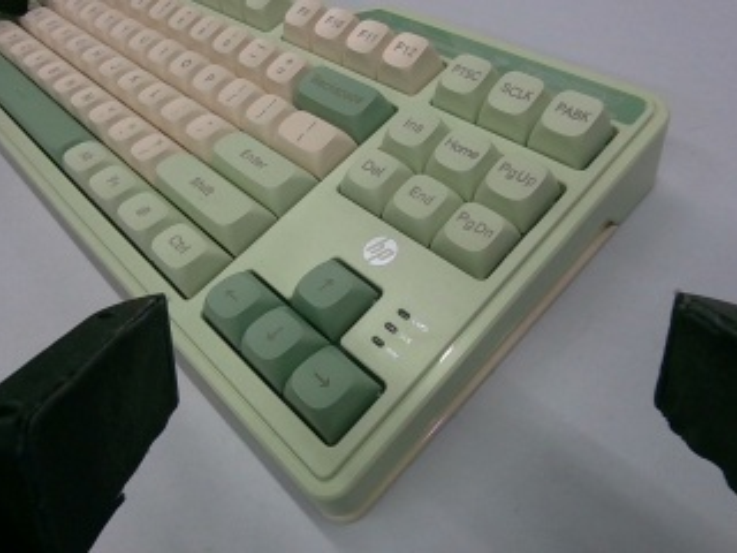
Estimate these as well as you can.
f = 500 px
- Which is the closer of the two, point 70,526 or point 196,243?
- point 70,526
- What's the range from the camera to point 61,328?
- 17.7 centimetres
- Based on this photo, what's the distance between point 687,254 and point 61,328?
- 21.1 centimetres
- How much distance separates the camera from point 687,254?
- 15.4 centimetres
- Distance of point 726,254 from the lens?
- 15.1 centimetres
